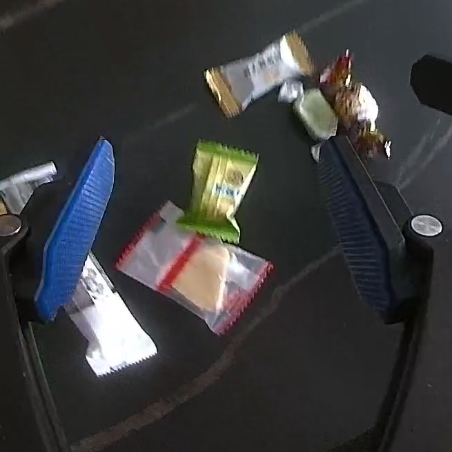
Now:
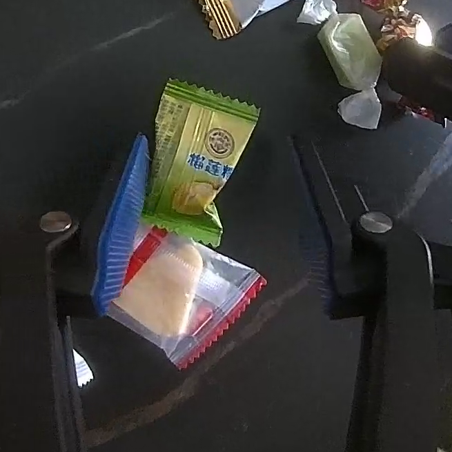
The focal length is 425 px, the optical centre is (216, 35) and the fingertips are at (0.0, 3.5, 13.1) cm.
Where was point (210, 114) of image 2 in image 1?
[227, 160]
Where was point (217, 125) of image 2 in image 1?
[231, 167]
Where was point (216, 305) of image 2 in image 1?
[241, 286]
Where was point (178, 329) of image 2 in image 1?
[216, 304]
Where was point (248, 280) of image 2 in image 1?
[261, 267]
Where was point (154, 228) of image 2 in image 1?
[196, 233]
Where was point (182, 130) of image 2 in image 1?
[209, 170]
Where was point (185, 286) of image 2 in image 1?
[219, 271]
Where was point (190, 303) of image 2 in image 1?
[223, 284]
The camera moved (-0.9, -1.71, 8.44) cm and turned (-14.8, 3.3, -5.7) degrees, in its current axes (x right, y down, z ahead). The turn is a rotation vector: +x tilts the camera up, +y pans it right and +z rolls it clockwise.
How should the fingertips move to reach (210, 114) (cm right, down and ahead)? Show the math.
In image 1: (227, 160)
Lens distortion: small
Corrected for the turn = (227, 160) rotated by (14.8, -3.3, 5.7) degrees = (196, 46)
Disparity in y = 46 − 114 = -68 px
Pixels from centre = 46 − 35 = 11 px
Depth = (focal length × move down − pixels from centre × move ahead) / disparity = (425 × (-1.71) − 11 × 8.44) / (-68) = (-726.75 − 92.84) / (-68) = -819.59 / (-68) = 12.1 cm
Right of the camera = (x − centre x) × depth / focal length = (210 − 216) × 12.1 / 425 = -0.2 cm
Down from the camera = (y − centre y) × depth / focal length = (114 − 35) × 12.1 / 425 = 2.2 cm
Offset = (right, down, depth) − fingertips = (-0.2, 2.2, 12.1) − (0.0, 3.5, 13.1) = (-0.2, -1.3, -1.0) cm
Between the fingers? maybe
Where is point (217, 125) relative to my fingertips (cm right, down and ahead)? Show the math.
In image 1: (231, 167)
Lens distortion: small
Corrected for the turn = (231, 167) rotated by (14.8, -3.3, 5.7) degrees = (199, 53)
Disparity in y = 53 − 125 = -72 px
Pixels from centre = 53 − 35 = 18 px
Depth = (focal length × move down − pixels from centre × move ahead) / disparity = (425 × (-1.71) − 18 × 8.44) / (-72) = (-726.75 − 151.92) / (-72) = -878.67 / (-72) = 12.2 cm
Right of the camera = (x − centre x) × depth / focal length = (217 − 216) × 12.2 / 425 = 0.0 cm
Down from the camera = (y − centre y) × depth / focal length = (125 − 35) × 12.2 / 425 = 2.6 cm
Offset = (right, down, depth) − fingertips = (0.0, 2.6, 12.2) − (0.0, 3.5, 13.1) = (0.0, -0.9, -0.9) cm
Between the fingers? maybe
